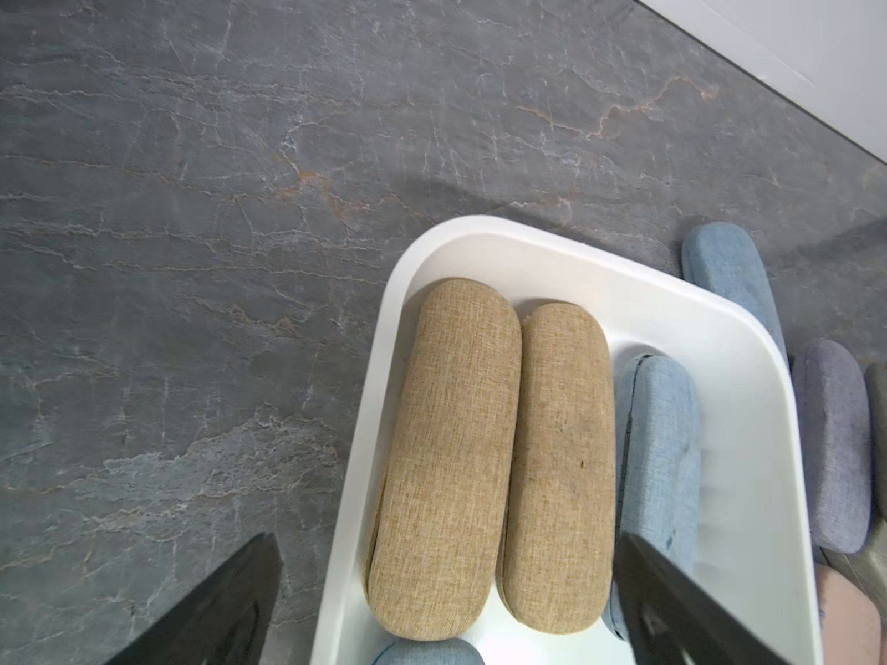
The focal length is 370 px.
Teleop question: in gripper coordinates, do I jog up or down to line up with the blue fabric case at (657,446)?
down

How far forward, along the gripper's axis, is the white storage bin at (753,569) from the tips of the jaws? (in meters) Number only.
0.072

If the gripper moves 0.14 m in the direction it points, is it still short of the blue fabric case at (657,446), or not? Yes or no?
no

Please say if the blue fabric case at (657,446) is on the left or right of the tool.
right

